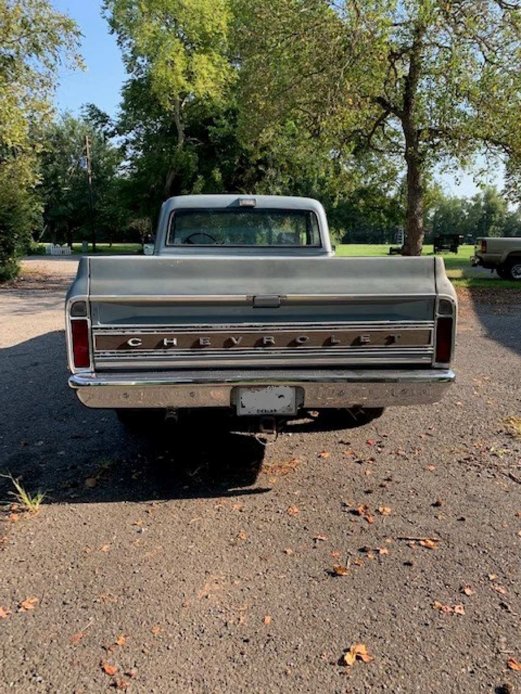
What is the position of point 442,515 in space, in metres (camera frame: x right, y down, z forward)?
(1.12, 1.04, 3.55)

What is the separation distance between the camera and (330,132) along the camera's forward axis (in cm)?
1475

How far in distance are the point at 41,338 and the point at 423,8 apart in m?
10.4

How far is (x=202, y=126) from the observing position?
30172 millimetres

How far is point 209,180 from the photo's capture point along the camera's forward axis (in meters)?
29.0

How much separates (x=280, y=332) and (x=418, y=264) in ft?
3.19

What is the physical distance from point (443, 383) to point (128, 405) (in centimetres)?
194

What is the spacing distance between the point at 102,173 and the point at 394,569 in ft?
188

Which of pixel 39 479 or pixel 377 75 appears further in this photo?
pixel 377 75

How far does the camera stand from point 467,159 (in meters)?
15.6

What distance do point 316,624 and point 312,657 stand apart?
0.65 feet

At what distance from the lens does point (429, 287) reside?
360 centimetres

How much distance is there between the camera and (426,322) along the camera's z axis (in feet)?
11.9

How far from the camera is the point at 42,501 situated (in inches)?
146

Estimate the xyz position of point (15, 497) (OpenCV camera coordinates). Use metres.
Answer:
(-1.60, 0.98, 3.78)

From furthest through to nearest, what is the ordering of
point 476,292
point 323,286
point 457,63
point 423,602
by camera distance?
point 476,292 > point 457,63 > point 323,286 > point 423,602

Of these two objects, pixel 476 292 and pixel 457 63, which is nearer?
pixel 457 63

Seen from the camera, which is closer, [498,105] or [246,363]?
[246,363]

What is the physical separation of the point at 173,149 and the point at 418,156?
55.7 ft

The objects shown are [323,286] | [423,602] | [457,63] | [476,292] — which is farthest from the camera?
[476,292]

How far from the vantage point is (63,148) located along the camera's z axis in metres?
56.1

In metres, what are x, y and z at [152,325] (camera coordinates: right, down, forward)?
(-0.64, -0.13, 3.44)

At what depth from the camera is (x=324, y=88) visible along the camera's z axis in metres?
13.4
